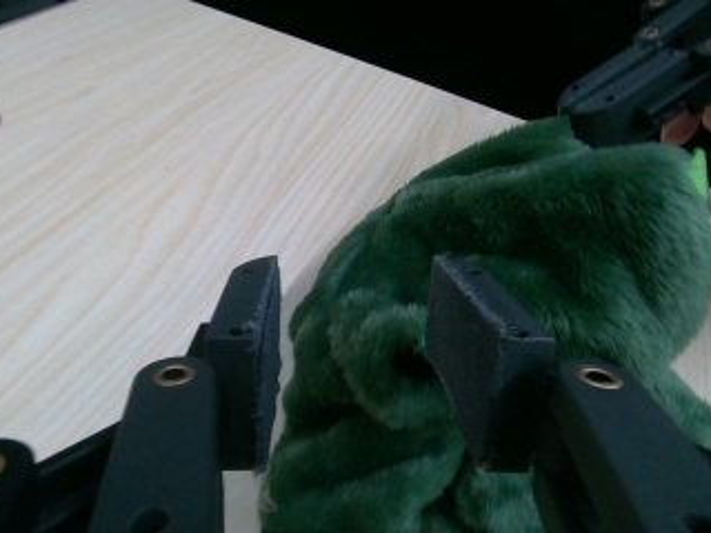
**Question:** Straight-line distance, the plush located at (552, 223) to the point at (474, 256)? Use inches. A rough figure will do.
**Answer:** 1

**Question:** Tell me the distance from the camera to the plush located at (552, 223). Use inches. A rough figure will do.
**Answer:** 5

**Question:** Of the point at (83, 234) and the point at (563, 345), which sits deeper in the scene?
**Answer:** point at (83, 234)

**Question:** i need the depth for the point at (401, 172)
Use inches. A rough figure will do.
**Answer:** 13

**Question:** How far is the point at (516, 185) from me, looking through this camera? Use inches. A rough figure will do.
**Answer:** 5

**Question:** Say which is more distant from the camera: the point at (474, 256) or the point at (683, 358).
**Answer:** point at (683, 358)

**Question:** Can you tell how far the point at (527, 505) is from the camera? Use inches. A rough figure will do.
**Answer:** 6

